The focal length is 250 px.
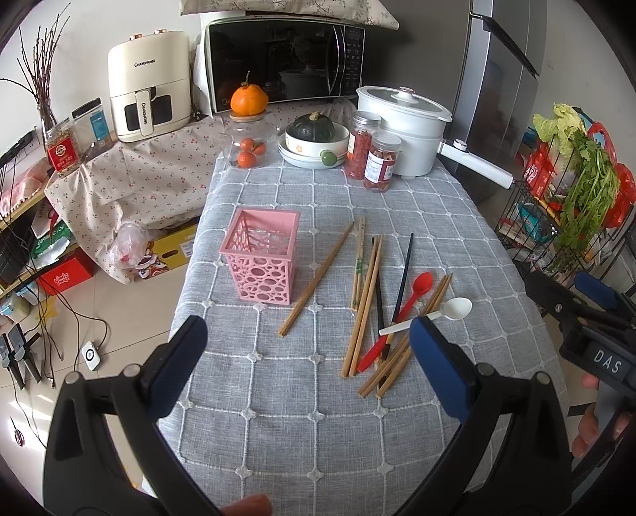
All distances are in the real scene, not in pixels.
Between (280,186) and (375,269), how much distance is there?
0.854 ft

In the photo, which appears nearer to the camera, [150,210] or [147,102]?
[147,102]

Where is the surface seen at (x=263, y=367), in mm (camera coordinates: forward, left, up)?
(252, 49, -134)

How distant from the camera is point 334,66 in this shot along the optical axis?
21.60 inches

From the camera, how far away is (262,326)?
0.951 feet

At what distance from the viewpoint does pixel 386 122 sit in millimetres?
439

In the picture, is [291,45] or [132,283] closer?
[291,45]

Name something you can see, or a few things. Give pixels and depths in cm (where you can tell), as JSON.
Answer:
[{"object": "squash", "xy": [312, 139], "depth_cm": 49.5}, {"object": "grey checked tablecloth", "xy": [301, 401], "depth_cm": 22.7}, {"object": "black chopstick", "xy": [404, 278], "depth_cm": 33.4}, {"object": "red spoon", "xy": [402, 313], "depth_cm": 29.7}, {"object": "white spoon", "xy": [431, 315]}, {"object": "white electric pot", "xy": [402, 127], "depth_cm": 43.3}]

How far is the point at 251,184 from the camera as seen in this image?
487 millimetres

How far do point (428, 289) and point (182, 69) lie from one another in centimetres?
73.3

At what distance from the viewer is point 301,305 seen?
307 millimetres

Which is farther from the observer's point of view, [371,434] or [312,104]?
[312,104]

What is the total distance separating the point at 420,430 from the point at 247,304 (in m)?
0.267

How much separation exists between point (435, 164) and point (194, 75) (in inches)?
28.21

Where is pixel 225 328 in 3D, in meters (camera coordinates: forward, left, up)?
(0.284, 0.103, -0.098)

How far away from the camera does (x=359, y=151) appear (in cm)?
46.7

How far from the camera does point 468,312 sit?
0.963ft

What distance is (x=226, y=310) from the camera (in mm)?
301
